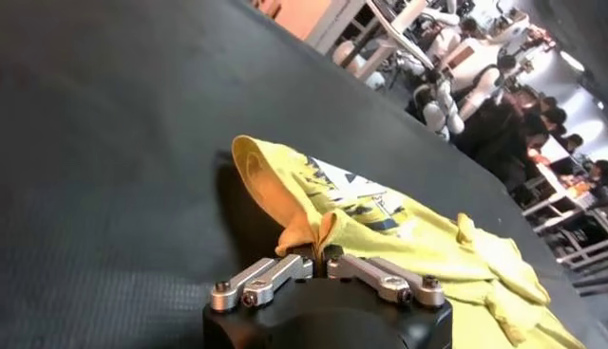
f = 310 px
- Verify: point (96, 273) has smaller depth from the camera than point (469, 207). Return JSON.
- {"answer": true}
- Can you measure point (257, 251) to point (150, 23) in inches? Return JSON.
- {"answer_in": 9.5}
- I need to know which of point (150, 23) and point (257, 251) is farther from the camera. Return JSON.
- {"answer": "point (150, 23)"}
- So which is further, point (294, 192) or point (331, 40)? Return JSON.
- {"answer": "point (331, 40)"}
